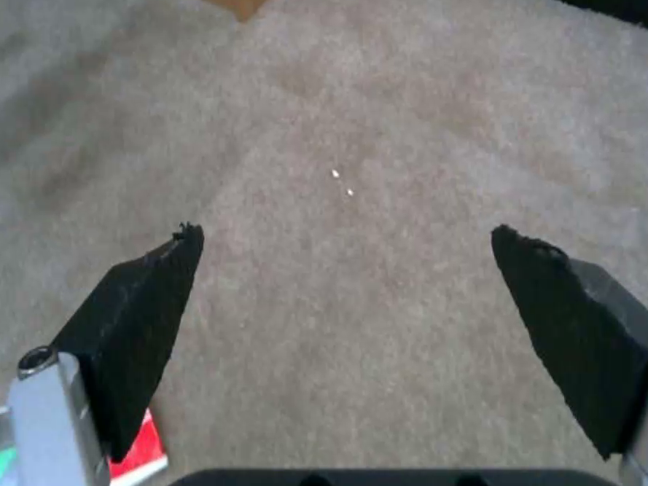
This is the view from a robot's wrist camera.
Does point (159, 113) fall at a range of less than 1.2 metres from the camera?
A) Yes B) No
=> A)
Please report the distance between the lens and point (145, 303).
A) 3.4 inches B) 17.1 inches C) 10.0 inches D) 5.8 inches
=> A)
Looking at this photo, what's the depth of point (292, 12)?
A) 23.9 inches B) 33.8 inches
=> A)
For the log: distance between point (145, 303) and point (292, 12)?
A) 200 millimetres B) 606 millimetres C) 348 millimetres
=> B)
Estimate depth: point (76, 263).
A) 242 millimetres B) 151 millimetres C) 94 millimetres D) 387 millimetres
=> D)
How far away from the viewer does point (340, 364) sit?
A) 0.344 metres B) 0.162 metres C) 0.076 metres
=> A)
